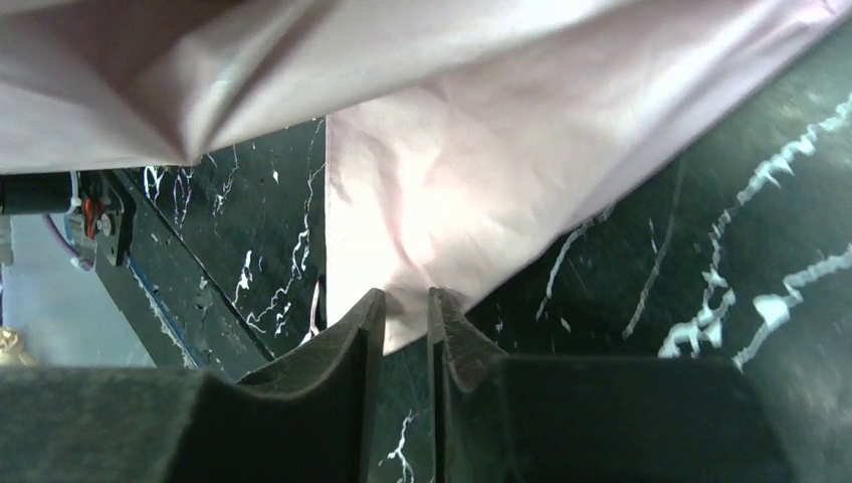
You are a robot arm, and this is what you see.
- Do I correct left or right to get aligned with the fabric seen at x=537, y=98? Reply in plain English.
- Relative to the end effector, the fabric seen at x=537, y=98 falls on the right.
- Measured only along the gripper's pointing direction, how far away from the fingertips is the fabric seen at x=537, y=98? Reply in plain English.
- The forward distance from the fingertips along the gripper's pointing direction to the fabric seen at x=537, y=98 is 0.044 m.
